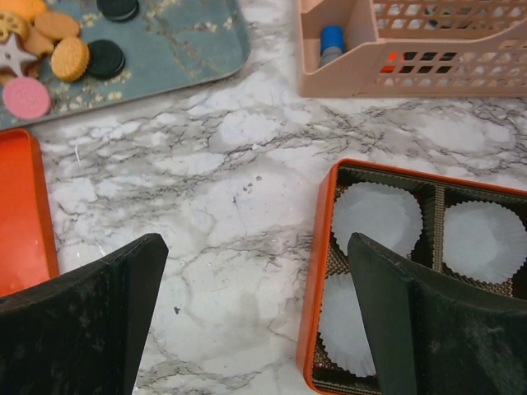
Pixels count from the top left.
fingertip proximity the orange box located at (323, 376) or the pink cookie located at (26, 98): the orange box
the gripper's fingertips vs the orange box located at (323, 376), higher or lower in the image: higher
